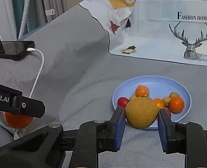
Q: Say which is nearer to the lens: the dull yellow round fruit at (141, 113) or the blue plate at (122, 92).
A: The dull yellow round fruit.
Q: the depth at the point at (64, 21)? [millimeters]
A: 622 millimeters.
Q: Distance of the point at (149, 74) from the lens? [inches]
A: 24.6 inches.
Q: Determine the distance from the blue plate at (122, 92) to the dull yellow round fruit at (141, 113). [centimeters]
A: 41.9 centimeters.
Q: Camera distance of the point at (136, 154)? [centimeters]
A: 39.3 centimeters.
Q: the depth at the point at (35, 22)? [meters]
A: 1.030 meters.
